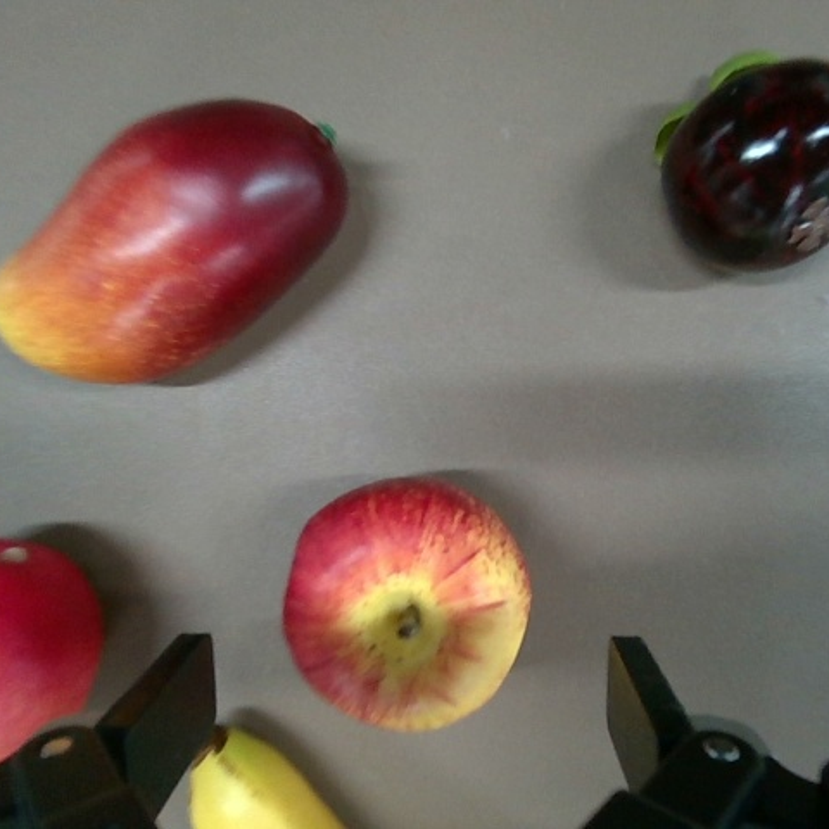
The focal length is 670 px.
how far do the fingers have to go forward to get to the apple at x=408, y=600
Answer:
Close to 2.0 cm.
